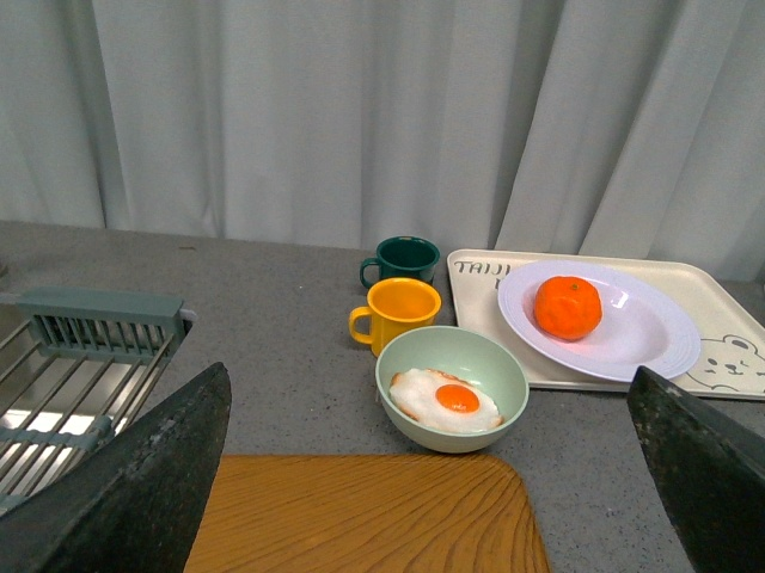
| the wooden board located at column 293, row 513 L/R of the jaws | Left. |
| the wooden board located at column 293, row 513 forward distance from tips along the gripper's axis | 14.3 centimeters. |
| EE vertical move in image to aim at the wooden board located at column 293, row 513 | Down. |
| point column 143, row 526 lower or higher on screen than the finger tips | Lower. |
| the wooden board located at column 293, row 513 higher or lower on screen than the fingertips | Lower. |
